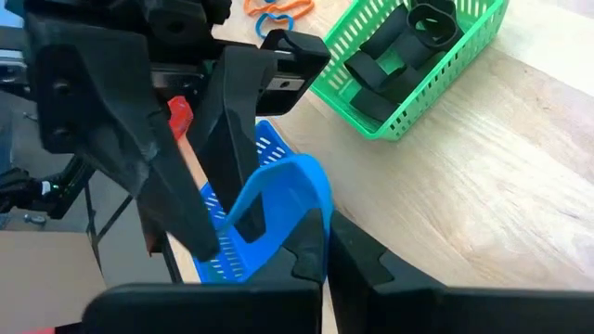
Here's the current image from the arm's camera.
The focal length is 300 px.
which one closer to camera, point x=251, y=255 or point x=300, y=35? point x=300, y=35
Quick one: depth of point x=435, y=158 (cm)? Number only. 25.4
Estimate the true distance between point x=251, y=255 and point x=3, y=194. Report lengths in cm. Number only. 54.7
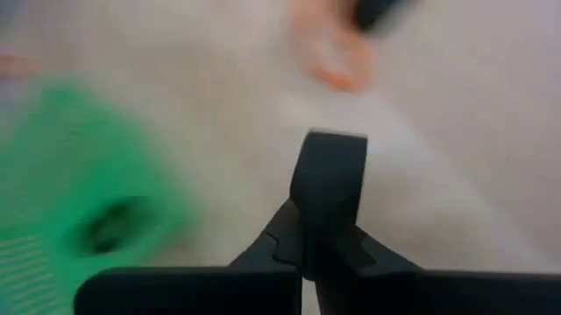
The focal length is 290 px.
which one closer to camera, point x=143, y=18 or point x=341, y=77? point x=341, y=77
Quick one: depth of point x=391, y=67 (cm)? Number only. 16.4
Estimate the true distance between point x=104, y=153 and point x=391, y=67. Report lengths in cm. Number only. 20.7
